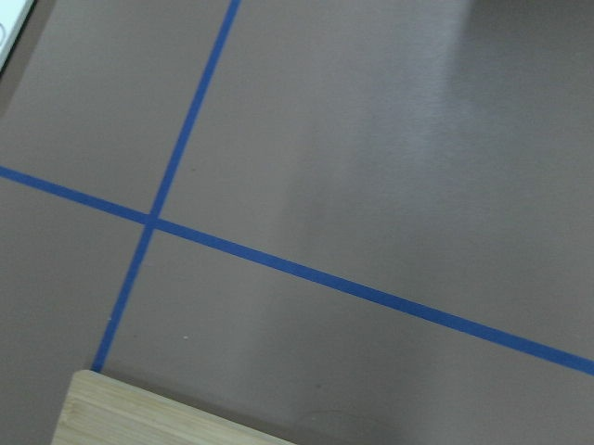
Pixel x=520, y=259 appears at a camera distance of 34 centimetres.
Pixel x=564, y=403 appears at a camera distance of 32 centimetres.
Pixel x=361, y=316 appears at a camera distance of 35 centimetres.
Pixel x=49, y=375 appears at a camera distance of 37 centimetres.
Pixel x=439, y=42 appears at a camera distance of 38 centimetres.
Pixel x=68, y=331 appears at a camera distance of 38 centimetres.
